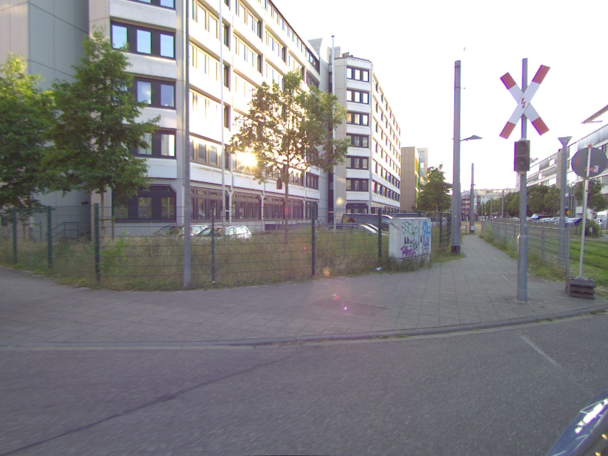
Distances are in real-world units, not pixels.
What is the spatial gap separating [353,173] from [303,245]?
45.5 meters

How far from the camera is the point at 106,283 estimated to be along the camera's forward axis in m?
7.75

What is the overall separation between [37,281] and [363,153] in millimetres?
51299

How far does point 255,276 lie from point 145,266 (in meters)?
2.41

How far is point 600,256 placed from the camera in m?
14.1

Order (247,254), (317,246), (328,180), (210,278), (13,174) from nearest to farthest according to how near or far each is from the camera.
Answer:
(210,278)
(247,254)
(317,246)
(13,174)
(328,180)

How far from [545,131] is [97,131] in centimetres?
1289

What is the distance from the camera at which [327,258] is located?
1013 cm

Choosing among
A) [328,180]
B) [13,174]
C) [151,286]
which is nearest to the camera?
[151,286]

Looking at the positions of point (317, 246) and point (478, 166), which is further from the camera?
point (478, 166)

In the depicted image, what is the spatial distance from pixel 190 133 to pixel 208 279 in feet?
9.84

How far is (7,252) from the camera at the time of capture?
1122cm

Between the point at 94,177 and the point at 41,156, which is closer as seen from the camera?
the point at 94,177

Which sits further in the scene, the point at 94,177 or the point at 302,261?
the point at 94,177

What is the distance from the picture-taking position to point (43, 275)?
350 inches

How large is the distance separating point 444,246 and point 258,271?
8758mm

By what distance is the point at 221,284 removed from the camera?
796cm

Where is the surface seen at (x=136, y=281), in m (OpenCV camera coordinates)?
(-3.49, 1.06, 7.72)

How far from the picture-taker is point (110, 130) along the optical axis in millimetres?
12374

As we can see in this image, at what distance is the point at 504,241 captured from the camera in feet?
64.9

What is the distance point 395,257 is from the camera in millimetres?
10702

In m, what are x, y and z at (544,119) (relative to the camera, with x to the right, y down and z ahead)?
(4.35, -1.88, 6.98)

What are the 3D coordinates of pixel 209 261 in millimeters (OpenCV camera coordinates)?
(-2311, 787, 9188)
